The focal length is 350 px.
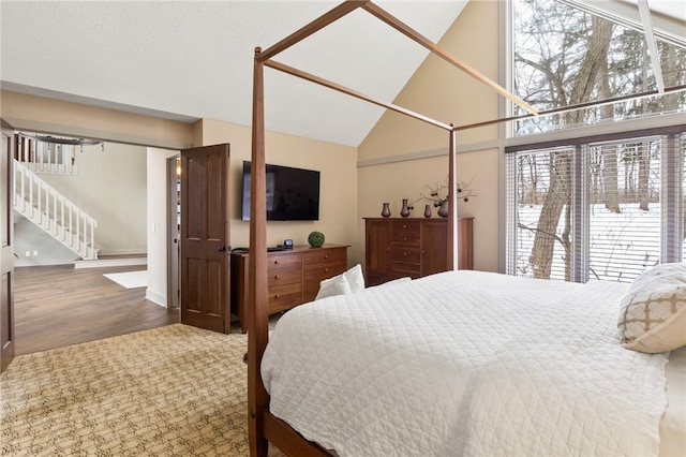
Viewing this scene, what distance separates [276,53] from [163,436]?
7.15ft

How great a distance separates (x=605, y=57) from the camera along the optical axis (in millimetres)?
3605

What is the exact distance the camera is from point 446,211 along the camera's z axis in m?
4.20

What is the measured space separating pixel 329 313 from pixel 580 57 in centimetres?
405

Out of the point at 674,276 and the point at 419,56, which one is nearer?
the point at 674,276

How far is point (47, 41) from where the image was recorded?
2.80 meters

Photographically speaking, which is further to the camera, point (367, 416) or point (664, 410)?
point (367, 416)

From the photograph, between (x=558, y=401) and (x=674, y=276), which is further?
(x=674, y=276)

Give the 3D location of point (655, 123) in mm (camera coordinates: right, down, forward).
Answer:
(2845, -951, 3195)

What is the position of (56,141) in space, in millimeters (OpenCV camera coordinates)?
(-5211, -1588, 6379)

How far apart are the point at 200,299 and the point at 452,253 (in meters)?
2.80

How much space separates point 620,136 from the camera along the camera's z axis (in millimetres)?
3375

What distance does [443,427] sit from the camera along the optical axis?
1.09 meters

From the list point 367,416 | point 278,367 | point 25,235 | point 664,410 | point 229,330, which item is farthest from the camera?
point 25,235

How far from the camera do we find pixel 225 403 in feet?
7.77

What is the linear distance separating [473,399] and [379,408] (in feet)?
1.12

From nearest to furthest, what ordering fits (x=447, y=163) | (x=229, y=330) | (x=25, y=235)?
(x=229, y=330)
(x=447, y=163)
(x=25, y=235)

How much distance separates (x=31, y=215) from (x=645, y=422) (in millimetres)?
9958

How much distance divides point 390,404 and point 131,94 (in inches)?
149

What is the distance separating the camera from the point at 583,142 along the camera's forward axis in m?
3.61

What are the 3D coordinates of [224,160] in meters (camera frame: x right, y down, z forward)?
(-1.28, -0.74, 3.79)

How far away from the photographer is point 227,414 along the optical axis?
225 cm

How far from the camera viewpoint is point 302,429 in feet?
4.81
